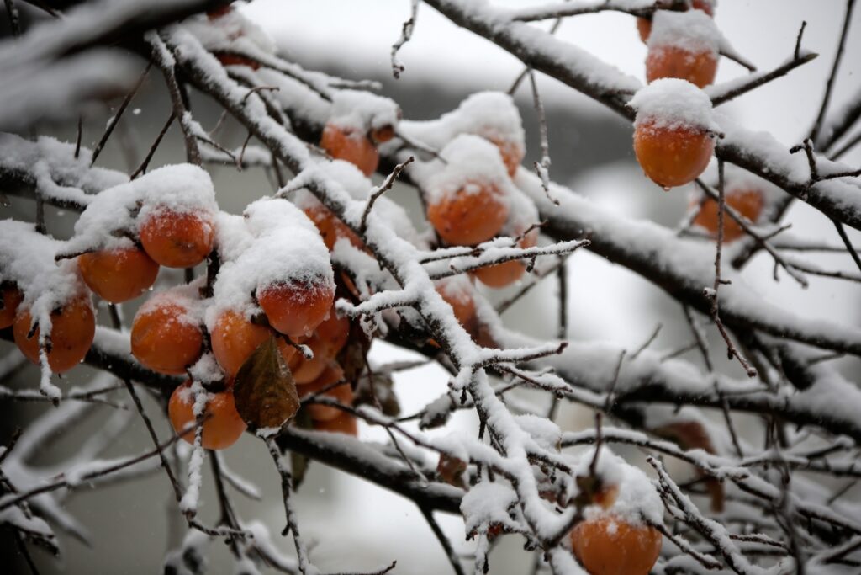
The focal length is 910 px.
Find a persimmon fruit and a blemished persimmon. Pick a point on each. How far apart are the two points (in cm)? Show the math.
Persimmon fruit: pixel (118, 273), depth ~ 67.0 cm
Blemished persimmon: pixel (61, 334), depth ~ 68.2 cm
Difference in the image plane ~ 6.5 cm
Depth difference = 68.2 - 67.0 = 1.2 cm
Straight-line distance = sqrt(difference in the image plane**2 + depth difference**2) = sqrt(6.5**2 + 1.2**2) = 6.6 cm
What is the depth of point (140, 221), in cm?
65.9
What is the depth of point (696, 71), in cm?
76.7
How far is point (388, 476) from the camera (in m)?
0.871
